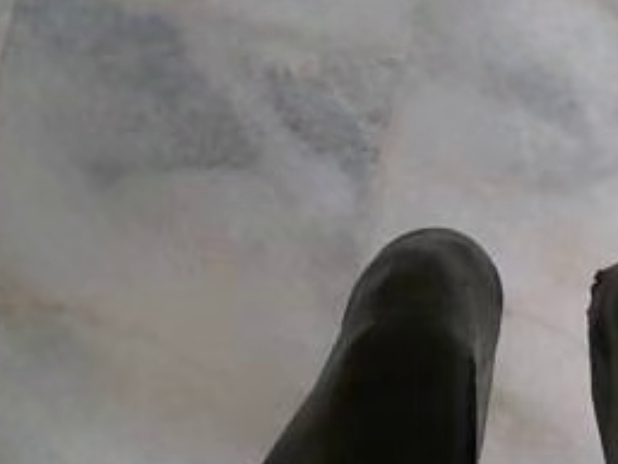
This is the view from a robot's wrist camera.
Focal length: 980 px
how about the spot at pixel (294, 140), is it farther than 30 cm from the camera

yes

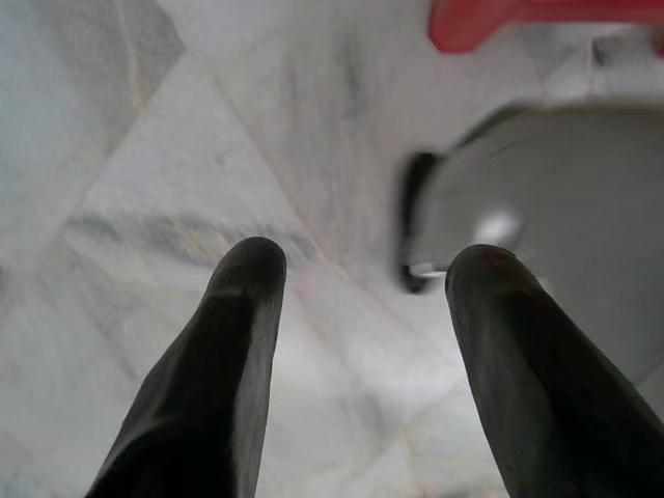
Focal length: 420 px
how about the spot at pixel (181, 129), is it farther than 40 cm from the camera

yes

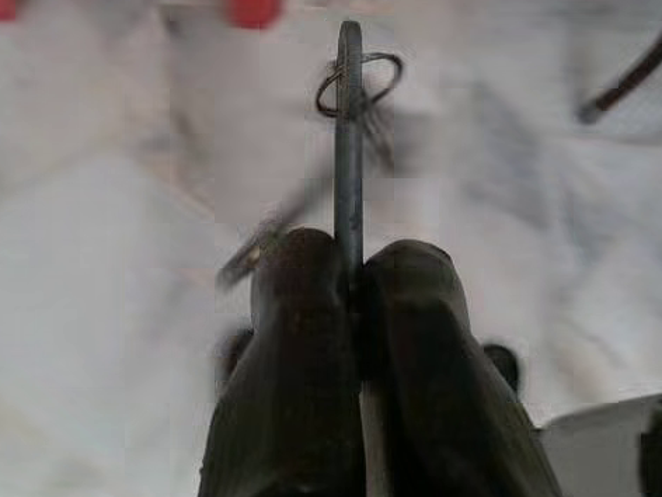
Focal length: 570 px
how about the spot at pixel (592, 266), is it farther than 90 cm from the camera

no

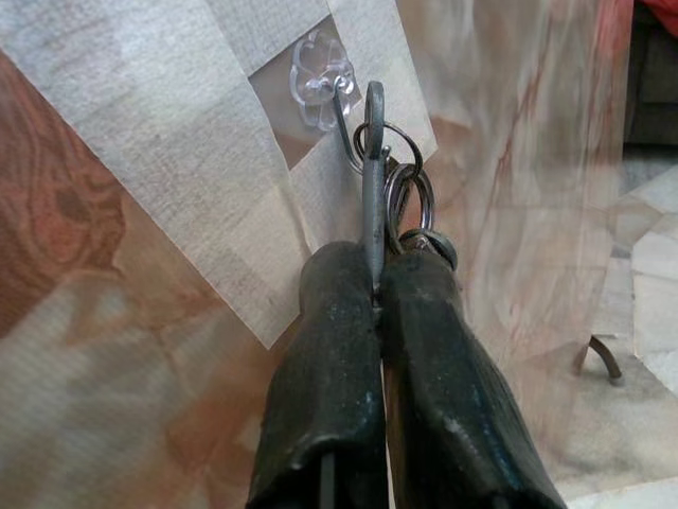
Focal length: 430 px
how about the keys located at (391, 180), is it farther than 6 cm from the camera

yes

